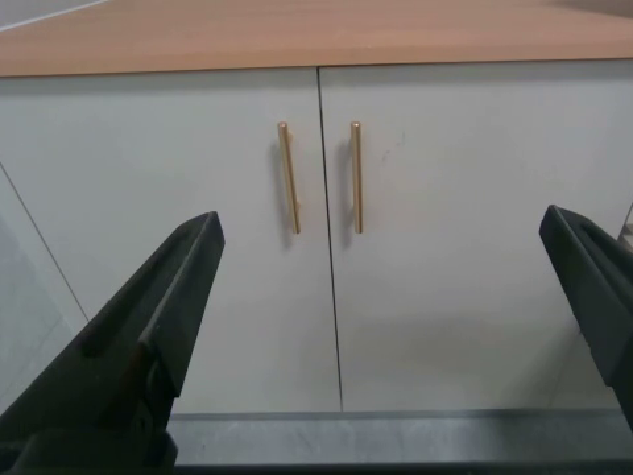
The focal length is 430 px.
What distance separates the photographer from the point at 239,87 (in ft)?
1.502

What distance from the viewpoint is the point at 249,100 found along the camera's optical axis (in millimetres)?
465

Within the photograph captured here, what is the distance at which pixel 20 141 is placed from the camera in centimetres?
50.8

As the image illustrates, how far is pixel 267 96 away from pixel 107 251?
1.023ft

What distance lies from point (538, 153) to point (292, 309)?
1.315 ft

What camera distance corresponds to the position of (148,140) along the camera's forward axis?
49.8 cm

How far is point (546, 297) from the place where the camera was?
0.630m

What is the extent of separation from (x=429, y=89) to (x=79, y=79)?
0.361m

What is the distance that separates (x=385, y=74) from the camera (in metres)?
0.441

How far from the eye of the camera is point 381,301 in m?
0.645

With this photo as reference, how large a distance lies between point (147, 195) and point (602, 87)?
0.534 m

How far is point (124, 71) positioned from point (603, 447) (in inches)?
40.07

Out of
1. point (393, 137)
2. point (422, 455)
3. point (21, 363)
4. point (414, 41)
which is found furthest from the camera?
point (422, 455)

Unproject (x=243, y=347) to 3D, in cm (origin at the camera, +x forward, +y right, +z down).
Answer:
(71.2, -11.8, 17.9)

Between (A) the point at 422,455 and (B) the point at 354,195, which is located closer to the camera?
(B) the point at 354,195

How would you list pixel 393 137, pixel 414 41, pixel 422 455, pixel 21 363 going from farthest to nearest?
pixel 422 455 → pixel 21 363 → pixel 393 137 → pixel 414 41

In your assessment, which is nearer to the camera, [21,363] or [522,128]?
[522,128]

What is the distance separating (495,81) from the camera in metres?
0.440

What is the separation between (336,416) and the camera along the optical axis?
0.902 m

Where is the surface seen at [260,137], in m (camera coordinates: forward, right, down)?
(0.491, -0.062, -0.112)

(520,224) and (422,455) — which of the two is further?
(422,455)

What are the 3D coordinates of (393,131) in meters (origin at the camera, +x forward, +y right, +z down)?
(0.480, 0.087, -0.119)

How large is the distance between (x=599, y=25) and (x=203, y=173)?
0.490 metres
